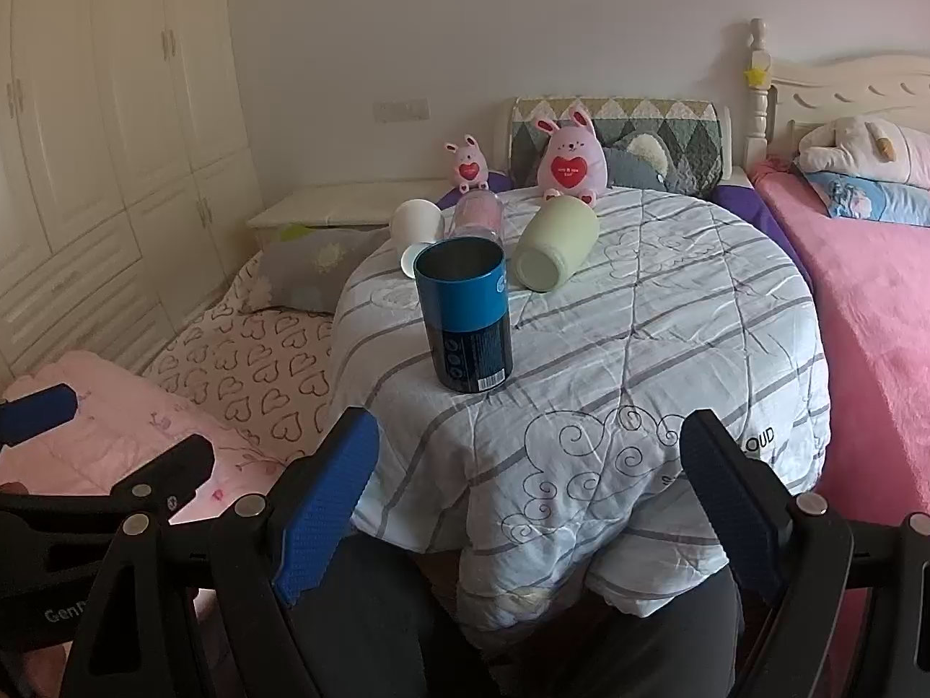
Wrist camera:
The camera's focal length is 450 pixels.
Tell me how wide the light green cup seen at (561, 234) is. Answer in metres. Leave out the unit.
0.069
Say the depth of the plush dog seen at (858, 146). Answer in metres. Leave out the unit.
0.987
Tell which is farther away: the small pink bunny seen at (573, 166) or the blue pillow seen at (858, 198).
blue pillow
